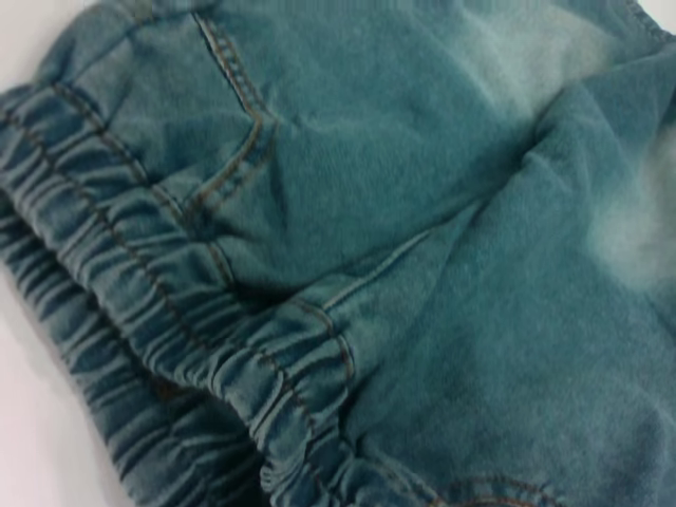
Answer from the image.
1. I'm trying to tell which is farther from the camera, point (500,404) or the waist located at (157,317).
point (500,404)
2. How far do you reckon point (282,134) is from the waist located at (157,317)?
9.3 centimeters
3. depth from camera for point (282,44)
29.5 centimeters
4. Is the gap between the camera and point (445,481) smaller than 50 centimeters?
yes
